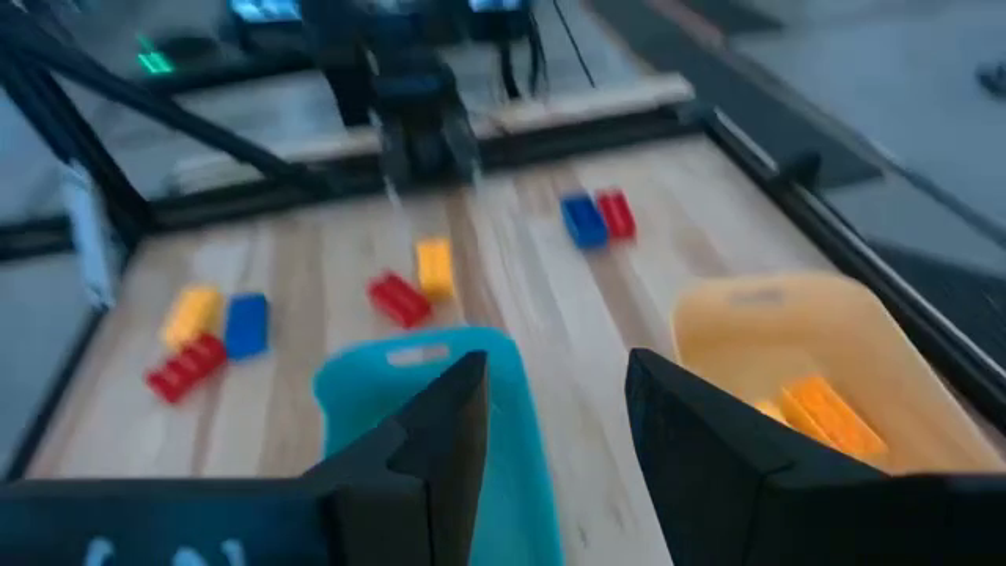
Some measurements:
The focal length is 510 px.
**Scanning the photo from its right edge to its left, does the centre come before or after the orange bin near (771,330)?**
After.

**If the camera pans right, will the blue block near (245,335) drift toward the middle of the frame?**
No.

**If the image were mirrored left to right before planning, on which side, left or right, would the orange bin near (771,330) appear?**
Left.

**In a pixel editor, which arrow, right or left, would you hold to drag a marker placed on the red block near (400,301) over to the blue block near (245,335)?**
Left.

